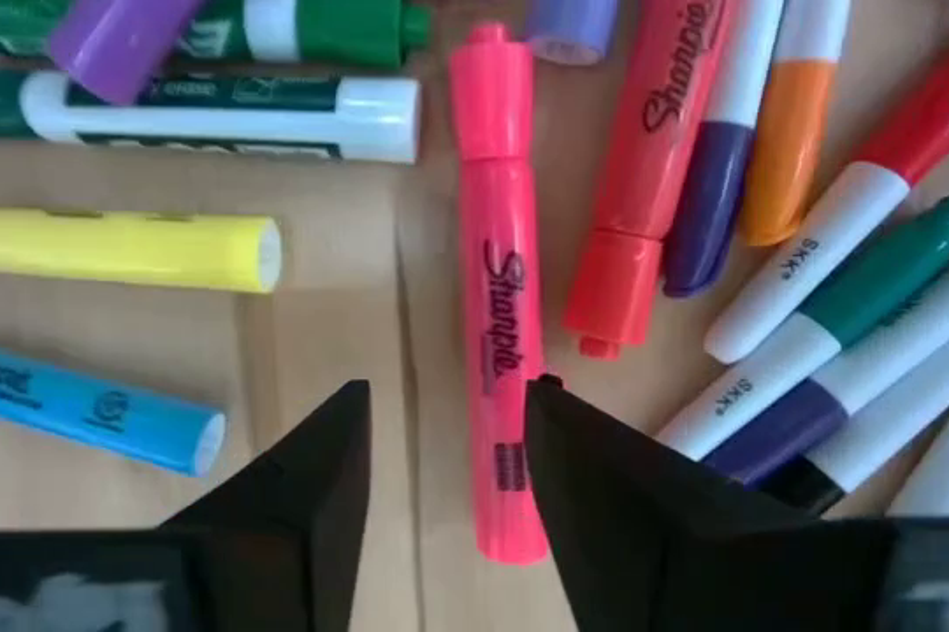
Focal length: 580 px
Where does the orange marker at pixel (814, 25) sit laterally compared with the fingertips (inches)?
Right 3.0 in
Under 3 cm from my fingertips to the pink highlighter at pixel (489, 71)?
No
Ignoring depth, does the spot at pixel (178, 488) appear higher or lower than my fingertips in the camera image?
Lower
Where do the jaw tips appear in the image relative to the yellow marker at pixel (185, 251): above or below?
Below
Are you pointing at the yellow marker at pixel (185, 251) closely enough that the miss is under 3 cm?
No
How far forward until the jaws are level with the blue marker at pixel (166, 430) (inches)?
1.1 in
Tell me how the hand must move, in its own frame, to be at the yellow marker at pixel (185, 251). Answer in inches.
Left 2.4 in / up 0.9 in / forward 1.4 in
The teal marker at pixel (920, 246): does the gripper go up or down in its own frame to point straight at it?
Up
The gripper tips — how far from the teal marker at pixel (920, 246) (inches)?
4.2 in
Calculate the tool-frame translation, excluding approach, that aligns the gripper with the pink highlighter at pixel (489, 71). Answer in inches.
Right 0.3 in / up 2.4 in
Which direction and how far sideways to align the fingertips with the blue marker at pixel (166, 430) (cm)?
Left 6.9 cm
